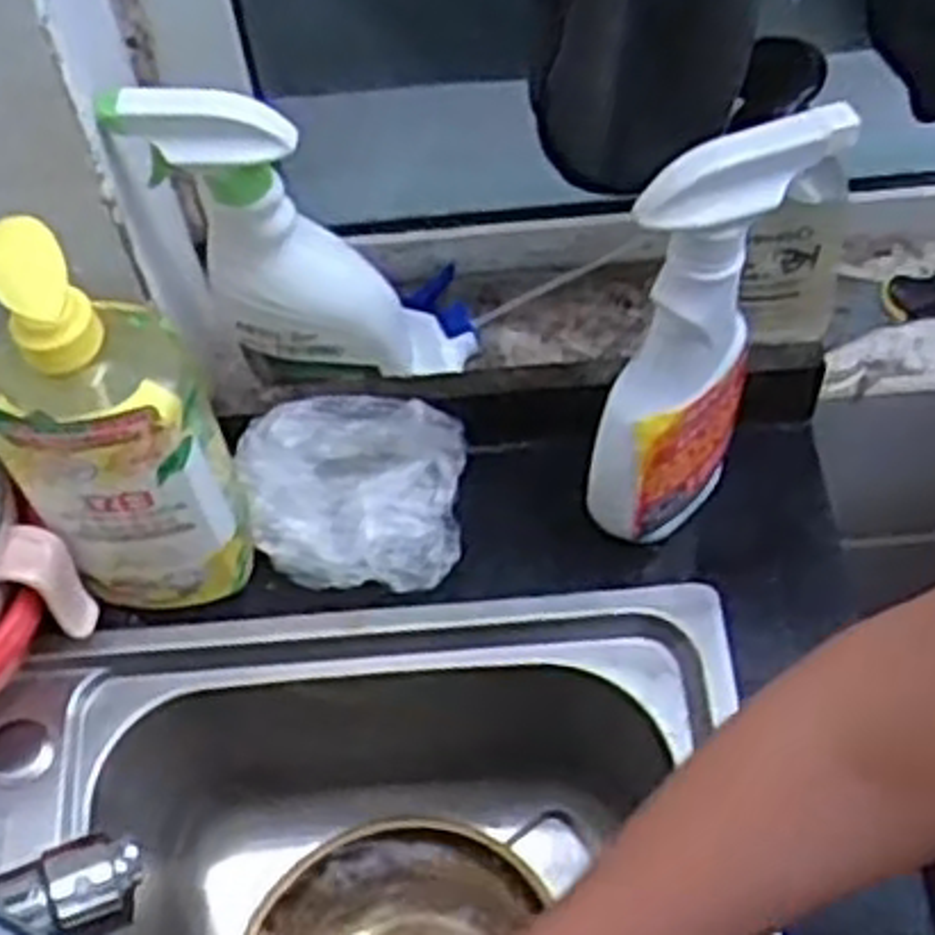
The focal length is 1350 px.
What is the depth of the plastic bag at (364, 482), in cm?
74.2
